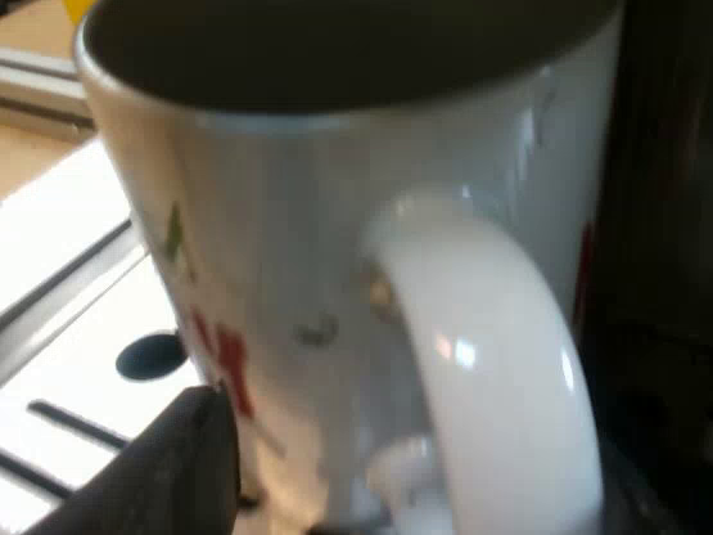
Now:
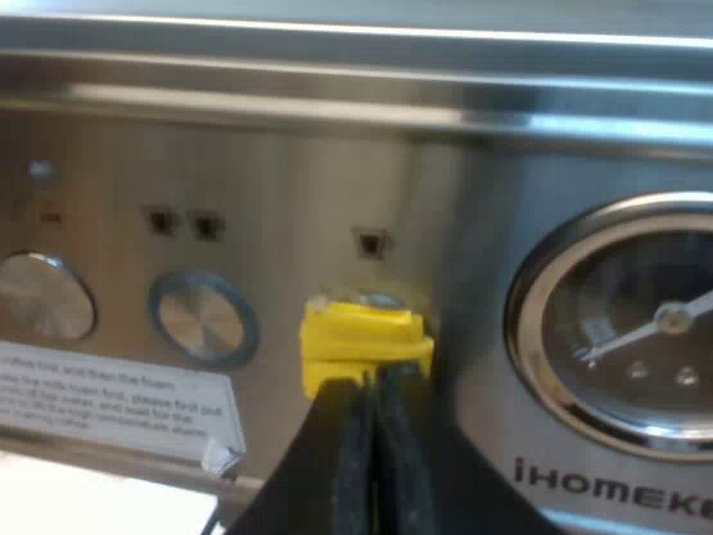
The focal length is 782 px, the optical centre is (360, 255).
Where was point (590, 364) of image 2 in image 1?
out of view
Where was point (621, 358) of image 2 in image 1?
out of view
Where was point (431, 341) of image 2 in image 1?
out of view
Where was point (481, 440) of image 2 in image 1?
out of view
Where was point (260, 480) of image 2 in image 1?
out of view
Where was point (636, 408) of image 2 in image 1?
out of view
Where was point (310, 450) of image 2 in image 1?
on the gripper
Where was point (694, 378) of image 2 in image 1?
out of view
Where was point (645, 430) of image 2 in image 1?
out of view
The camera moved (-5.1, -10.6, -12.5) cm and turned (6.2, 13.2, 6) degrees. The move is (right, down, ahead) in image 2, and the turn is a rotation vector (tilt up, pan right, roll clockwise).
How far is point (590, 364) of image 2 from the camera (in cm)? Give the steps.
Match in image 1: out of view, so can't triangulate
Estimated depth ≈ 12.4 cm
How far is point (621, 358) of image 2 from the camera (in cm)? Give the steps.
Match in image 1: out of view, so can't triangulate
Estimated depth ≈ 12.2 cm
